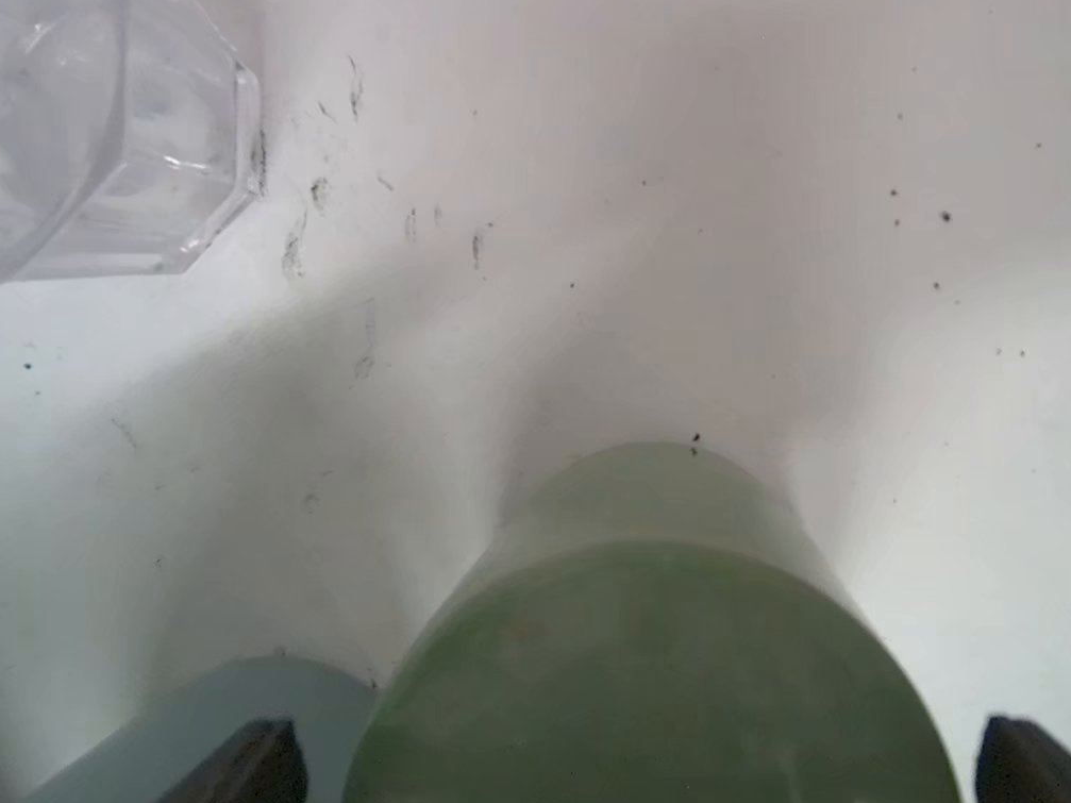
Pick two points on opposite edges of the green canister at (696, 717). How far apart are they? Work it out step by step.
Real size ~ 6.7 cm
Edges: (371, 717), (931, 717)
Size in pixels = 931 - 371 = 560 px
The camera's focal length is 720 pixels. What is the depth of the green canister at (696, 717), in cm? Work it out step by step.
Depth = focal length * real size / size in pixels = 720 * 6.7 / 560 = 8.6 cm
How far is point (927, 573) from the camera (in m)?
0.169
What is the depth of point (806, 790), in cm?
8.0
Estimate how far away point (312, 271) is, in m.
0.171
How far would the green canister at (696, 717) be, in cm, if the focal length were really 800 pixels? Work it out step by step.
Depth = focal length * real size / size in pixels = 800 * 6.7 / 560 = 9.6 cm
